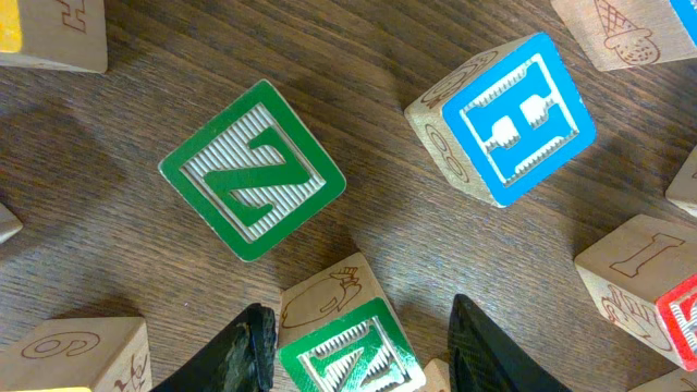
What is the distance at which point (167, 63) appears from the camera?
0.097m

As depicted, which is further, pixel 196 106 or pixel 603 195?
pixel 603 195

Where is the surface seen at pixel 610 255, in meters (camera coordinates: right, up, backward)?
(0.088, -0.020, -0.119)

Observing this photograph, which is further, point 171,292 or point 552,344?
point 552,344

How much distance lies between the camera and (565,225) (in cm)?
12.4

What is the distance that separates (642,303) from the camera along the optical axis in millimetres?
103

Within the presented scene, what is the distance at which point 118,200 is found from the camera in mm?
103

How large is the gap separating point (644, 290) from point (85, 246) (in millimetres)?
166

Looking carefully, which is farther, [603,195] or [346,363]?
[603,195]

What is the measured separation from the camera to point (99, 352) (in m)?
0.094

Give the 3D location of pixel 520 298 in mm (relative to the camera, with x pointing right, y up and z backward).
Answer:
(62, -37, -128)

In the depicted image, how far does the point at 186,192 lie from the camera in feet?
0.249

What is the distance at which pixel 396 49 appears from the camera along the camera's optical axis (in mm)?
104

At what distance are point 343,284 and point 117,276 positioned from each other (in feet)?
0.231

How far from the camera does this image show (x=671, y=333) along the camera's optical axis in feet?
0.329

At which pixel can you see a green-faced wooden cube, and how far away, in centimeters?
(347, 364), 8.4 centimeters

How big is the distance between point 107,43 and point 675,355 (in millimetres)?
185

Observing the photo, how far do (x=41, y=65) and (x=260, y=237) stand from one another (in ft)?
0.233
